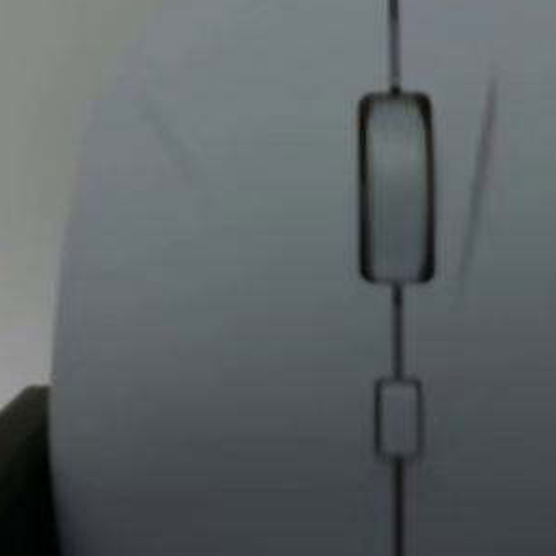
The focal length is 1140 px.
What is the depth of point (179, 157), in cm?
9.9
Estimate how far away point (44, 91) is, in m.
0.150
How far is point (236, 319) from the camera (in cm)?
9.6
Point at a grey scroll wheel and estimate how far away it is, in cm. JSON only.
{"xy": [394, 119], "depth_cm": 9.9}
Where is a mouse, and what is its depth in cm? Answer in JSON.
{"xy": [391, 327], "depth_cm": 9.7}
